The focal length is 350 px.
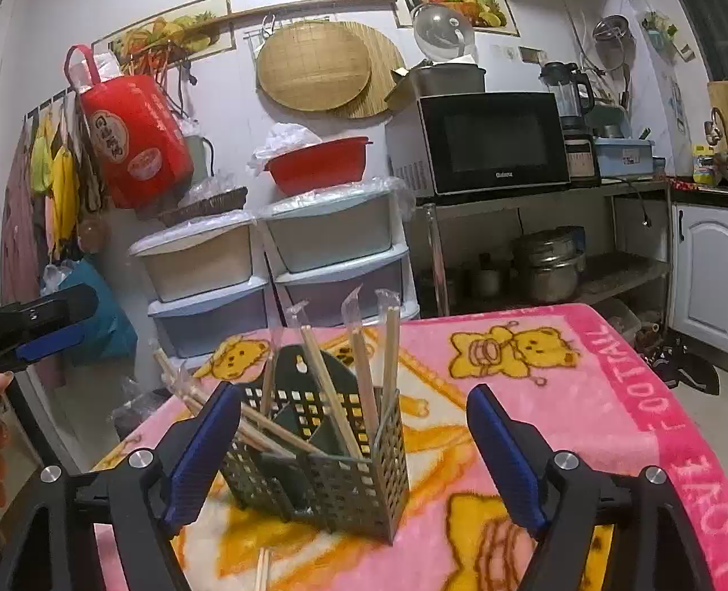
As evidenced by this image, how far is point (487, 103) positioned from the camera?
0.748 metres

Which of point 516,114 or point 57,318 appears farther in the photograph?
point 516,114

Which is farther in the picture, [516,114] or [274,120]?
[274,120]

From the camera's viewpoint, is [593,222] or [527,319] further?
[593,222]

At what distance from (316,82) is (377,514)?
115.5cm

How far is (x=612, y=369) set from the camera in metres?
0.390

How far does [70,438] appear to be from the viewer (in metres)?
1.033

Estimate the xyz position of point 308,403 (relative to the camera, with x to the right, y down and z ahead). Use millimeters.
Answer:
(-52, 100, 311)

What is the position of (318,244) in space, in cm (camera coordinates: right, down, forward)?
(-10.7, -12.0, 81.0)

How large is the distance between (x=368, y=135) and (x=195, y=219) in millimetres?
642

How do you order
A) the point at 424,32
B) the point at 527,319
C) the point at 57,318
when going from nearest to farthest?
the point at 57,318 → the point at 527,319 → the point at 424,32

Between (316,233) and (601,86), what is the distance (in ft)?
5.425

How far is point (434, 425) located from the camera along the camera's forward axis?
1.293ft

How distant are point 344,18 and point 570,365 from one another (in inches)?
50.49

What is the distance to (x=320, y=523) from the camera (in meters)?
0.271

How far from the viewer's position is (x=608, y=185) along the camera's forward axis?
0.915 metres

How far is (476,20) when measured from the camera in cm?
105.9

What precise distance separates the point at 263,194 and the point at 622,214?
159.7 centimetres

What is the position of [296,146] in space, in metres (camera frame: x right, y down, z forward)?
(-0.184, -0.412, 0.887)

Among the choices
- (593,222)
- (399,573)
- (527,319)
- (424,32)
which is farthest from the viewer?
(593,222)

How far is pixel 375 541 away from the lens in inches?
9.76

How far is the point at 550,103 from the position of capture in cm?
72.7

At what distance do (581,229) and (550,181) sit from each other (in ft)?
1.378
